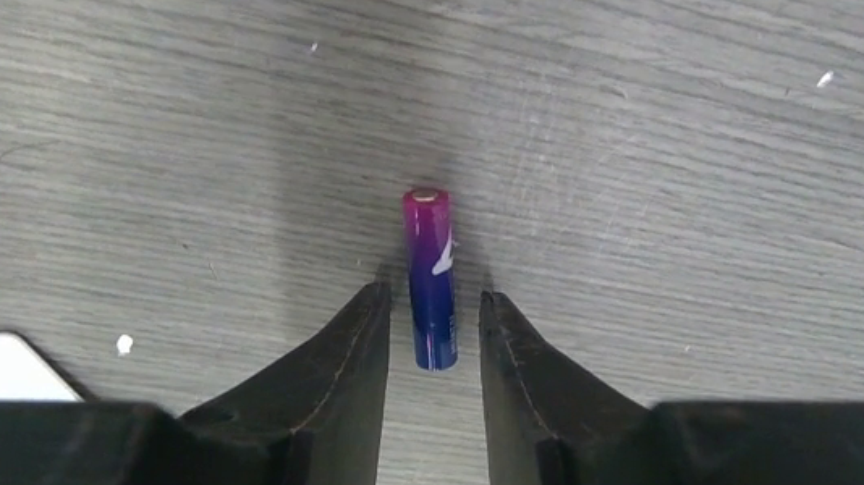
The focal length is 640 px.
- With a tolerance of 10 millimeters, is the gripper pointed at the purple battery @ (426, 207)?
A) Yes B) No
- B
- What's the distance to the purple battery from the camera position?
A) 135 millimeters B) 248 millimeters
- A
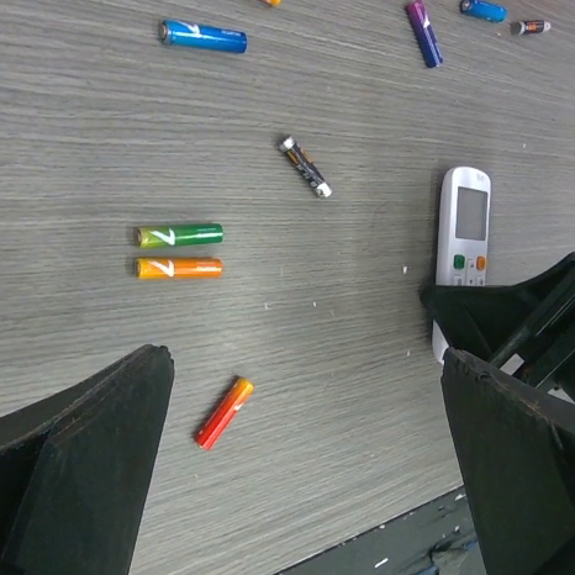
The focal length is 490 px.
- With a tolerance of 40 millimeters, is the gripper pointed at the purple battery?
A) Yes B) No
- B
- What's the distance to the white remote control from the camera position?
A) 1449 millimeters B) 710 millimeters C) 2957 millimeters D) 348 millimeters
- D
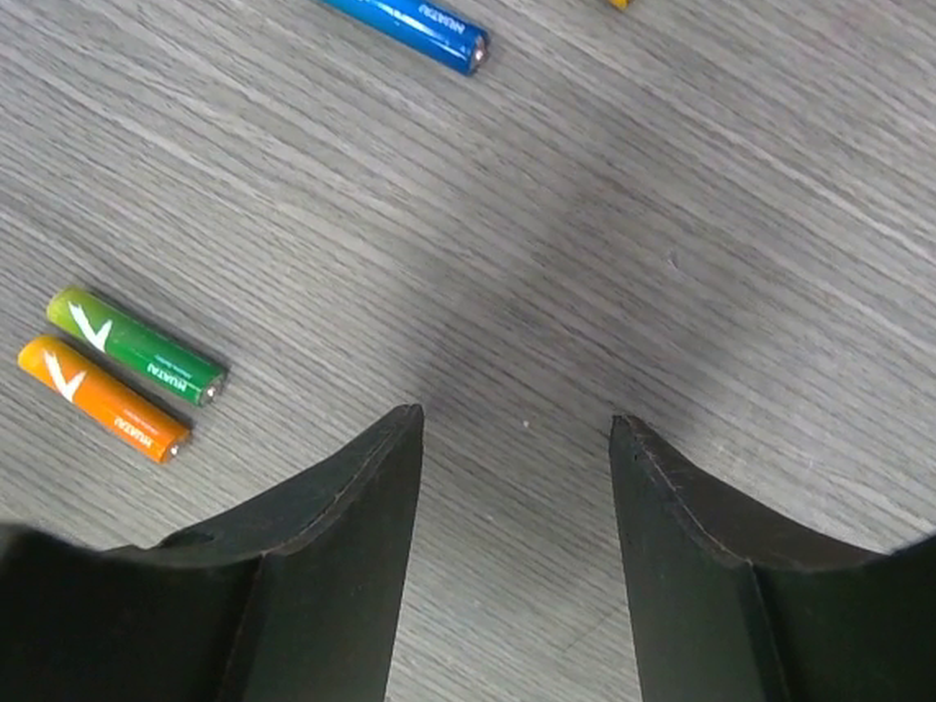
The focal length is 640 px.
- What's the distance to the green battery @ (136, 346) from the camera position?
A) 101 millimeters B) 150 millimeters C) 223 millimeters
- B
